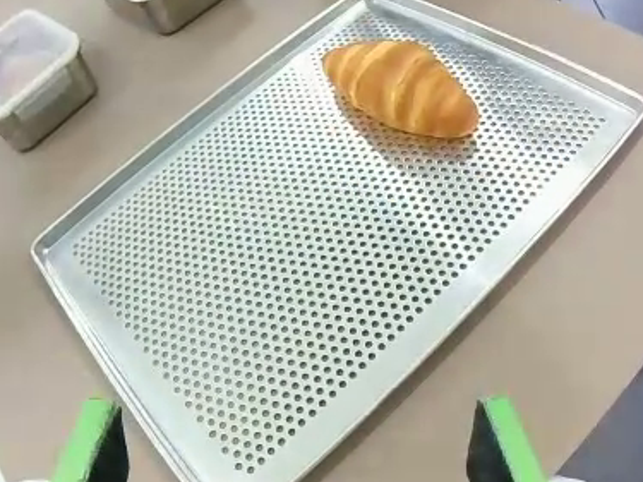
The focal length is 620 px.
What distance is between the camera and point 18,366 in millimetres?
429

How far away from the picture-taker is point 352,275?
400 millimetres

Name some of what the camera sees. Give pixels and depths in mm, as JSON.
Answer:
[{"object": "croissant", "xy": [398, 86], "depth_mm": 432}]

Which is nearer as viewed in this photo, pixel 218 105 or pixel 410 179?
pixel 410 179

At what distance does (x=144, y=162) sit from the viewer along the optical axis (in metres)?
0.514

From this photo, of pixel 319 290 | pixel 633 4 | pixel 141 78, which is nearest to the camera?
pixel 319 290

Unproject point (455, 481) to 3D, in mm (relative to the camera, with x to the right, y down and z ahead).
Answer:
(72, 129, 311)

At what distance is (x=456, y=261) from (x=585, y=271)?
0.268 feet

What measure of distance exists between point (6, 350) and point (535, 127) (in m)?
0.439

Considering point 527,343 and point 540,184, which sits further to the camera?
point 540,184

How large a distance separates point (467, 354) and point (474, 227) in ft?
0.291

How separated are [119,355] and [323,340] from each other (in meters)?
0.146

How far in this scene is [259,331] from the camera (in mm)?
393

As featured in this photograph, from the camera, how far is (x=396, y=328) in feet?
1.213

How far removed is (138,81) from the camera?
1.962ft

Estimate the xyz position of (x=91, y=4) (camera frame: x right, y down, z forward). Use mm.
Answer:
(-303, -314, 743)

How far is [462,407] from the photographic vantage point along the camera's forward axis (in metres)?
0.334

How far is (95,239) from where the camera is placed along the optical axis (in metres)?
0.482
